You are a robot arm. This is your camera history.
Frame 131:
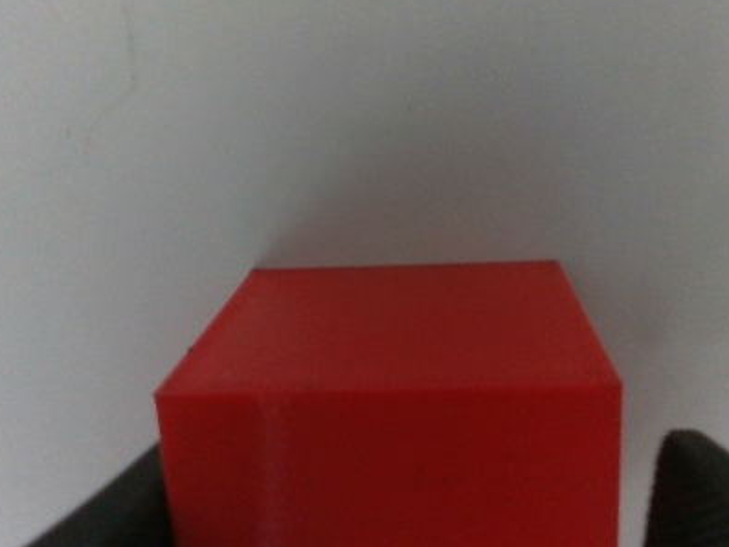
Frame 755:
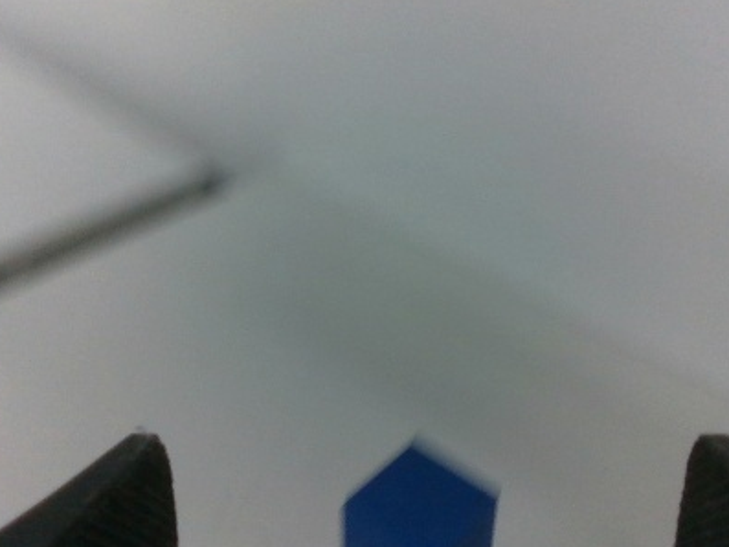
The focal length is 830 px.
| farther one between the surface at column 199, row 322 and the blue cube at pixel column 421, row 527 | The surface at column 199, row 322 |
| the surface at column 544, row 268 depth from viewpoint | 68.3 cm |
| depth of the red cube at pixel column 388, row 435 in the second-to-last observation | 9.4 cm |
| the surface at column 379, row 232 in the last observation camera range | 79.9 cm |
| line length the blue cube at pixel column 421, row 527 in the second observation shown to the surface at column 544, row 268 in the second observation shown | 38.2 cm |
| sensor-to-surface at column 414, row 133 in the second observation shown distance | 72.9 cm |
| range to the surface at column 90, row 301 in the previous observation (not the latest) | 14.5 cm |
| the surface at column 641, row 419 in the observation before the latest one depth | 14.5 cm |
